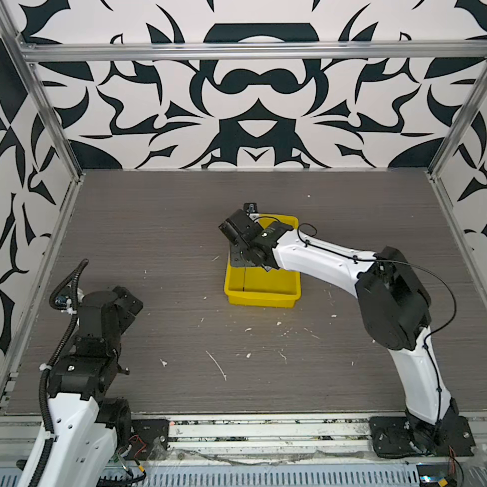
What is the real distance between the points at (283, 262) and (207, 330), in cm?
34.1
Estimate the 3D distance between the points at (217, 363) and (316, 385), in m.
0.22
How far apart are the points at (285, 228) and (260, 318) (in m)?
0.32
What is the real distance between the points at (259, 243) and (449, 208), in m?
0.81
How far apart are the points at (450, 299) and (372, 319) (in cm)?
11.0
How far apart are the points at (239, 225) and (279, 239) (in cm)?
10.4
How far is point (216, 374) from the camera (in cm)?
83.9
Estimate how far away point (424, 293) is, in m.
0.57
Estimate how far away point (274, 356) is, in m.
0.86
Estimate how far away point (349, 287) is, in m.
0.58
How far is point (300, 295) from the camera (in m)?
0.88
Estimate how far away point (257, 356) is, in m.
0.86
